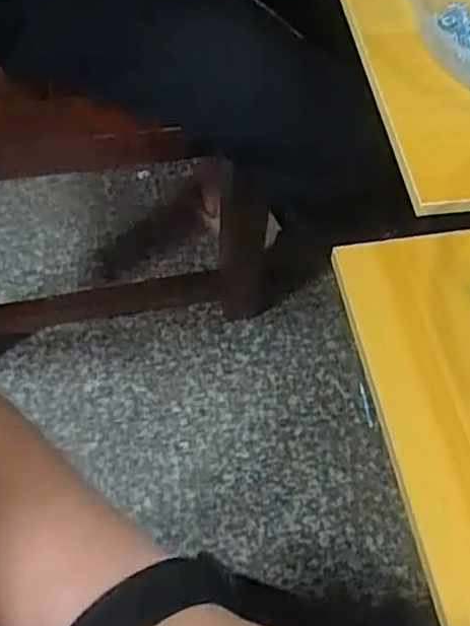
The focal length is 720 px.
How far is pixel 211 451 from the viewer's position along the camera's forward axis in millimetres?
898

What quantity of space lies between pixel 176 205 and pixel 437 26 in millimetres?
603

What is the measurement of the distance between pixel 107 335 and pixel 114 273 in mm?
104

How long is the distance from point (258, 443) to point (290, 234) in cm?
27.5

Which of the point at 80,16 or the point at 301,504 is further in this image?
the point at 301,504

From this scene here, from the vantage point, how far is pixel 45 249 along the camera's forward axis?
1.016 meters

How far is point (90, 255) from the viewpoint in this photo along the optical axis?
40.19 inches

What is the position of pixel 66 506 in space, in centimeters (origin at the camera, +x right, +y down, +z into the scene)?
(-6.6, 7.6, 30.2)

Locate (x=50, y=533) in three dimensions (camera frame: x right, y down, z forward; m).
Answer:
(-0.070, 0.083, 0.293)

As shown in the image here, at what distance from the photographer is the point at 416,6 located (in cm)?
52.9

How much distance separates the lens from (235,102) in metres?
0.776

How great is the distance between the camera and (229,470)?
0.887 metres

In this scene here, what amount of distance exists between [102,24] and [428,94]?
1.133 ft

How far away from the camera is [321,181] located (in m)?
0.660

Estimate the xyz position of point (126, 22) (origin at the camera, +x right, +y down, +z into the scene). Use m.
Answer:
(-0.105, -0.283, 0.681)

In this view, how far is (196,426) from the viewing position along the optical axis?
0.912 meters

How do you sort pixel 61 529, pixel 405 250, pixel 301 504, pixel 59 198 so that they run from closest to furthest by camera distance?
pixel 61 529 < pixel 405 250 < pixel 301 504 < pixel 59 198

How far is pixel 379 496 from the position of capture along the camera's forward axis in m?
0.869

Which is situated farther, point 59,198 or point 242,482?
point 59,198

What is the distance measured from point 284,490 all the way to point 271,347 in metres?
0.188

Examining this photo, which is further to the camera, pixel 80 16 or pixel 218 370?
pixel 218 370

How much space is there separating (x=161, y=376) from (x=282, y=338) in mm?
167

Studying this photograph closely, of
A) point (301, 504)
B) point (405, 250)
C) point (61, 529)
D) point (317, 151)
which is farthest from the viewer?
point (301, 504)
